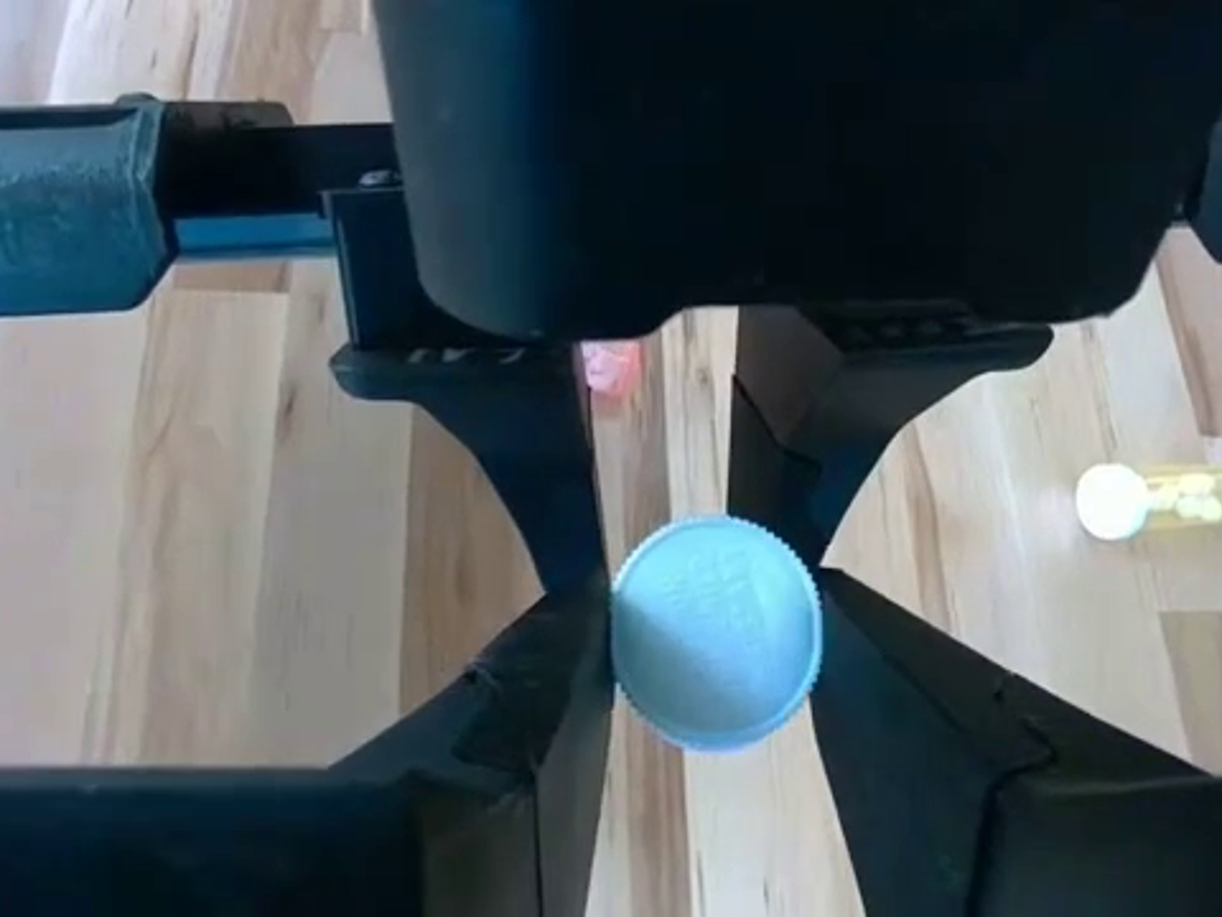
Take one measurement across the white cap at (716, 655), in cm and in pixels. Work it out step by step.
Real span: about 2.6 cm
Opposite edges: (716, 518), (716, 750)
Span in the image = 750 - 518 = 232 px
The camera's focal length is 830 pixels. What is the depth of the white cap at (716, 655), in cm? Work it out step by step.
Distance = focal length * real span / span in the image = 830 * 2.6 / 232 = 9.3 cm
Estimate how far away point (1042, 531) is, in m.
0.301
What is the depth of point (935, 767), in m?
0.069
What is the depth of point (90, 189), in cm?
8.3
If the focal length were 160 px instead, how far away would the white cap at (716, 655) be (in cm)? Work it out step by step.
Distance = focal length * real span / span in the image = 160 * 2.6 / 232 = 1.8 cm
